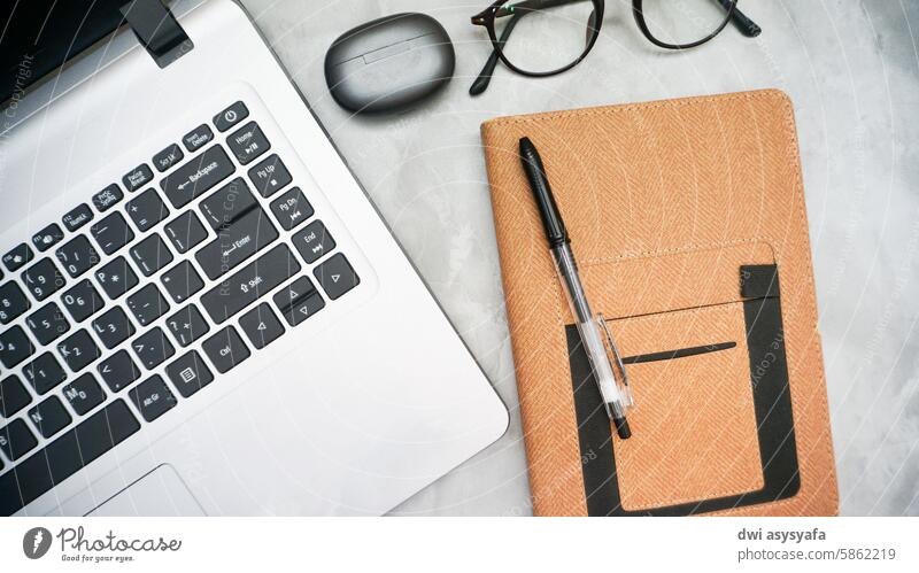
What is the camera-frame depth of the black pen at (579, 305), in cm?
36.6
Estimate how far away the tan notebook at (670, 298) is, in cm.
37.5
